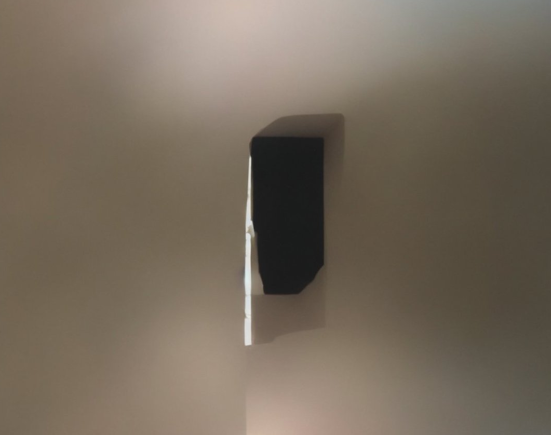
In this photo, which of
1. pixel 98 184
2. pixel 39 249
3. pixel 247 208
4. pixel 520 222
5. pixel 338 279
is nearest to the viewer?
pixel 338 279

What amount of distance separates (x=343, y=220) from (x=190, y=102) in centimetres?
4534

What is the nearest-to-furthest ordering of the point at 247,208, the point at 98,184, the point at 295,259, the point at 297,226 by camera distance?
1. the point at 295,259
2. the point at 297,226
3. the point at 247,208
4. the point at 98,184

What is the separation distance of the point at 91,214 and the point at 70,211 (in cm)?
179

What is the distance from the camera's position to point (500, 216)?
27.5 ft

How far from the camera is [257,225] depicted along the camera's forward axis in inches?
572

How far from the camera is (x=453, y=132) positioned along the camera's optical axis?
53.1 ft

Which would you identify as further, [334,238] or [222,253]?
[334,238]

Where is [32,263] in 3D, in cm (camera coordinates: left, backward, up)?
(473, -854, -92)

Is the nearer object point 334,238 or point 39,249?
point 39,249

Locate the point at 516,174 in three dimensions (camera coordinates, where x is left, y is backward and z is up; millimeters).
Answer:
(-4312, -9749, 849)

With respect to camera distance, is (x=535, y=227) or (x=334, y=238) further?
(x=334, y=238)

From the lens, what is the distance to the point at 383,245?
10.6m

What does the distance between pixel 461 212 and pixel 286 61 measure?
1282 cm

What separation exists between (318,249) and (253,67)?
55.7 feet

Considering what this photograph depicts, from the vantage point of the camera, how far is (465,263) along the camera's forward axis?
325 inches

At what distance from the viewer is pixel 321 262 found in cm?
875

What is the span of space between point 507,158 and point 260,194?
17442 mm

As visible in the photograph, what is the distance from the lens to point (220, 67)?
21.6 meters

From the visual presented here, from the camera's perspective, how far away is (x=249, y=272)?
7.89m

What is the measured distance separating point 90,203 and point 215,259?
1822cm

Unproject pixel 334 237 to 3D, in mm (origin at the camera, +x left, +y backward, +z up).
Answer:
(-1254, -11892, -443)

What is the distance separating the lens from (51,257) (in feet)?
30.1
